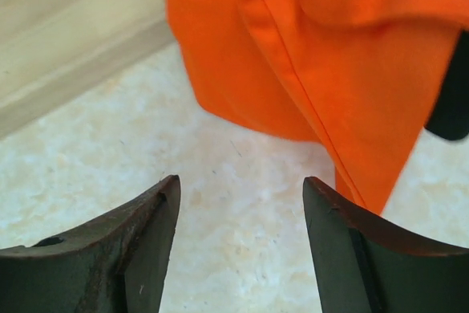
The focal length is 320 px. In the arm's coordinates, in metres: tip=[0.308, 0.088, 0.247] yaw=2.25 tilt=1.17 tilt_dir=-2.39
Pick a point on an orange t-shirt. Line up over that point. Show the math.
Orange t-shirt: at (322, 44)
Where the gripper would land: (276, 214)
Gap right in the image ≈ 0.046 m
Gap up in the image ≈ 0.098 m
Image right, in the arm's axes = (cos(yaw), sin(yaw)) = (cos(2.25), sin(2.25)) = (-0.628, 0.778)
Image up, in the arm's axes = (-sin(yaw), cos(yaw)) = (-0.778, -0.628)
Move = gap right × image right + gap up × image up = 0.046 × (-0.628, 0.778) + 0.098 × (-0.778, -0.628) = (-0.105, -0.026) m
Target = tip + move = (0.308, 0.088) + (-0.105, -0.026) = (0.203, 0.062) m
Length of the move = √((-0.105)² + (-0.026)²) = 0.108 m
Lined up already (within 0.02 m)? 0.108 ≥ 0.02, so no
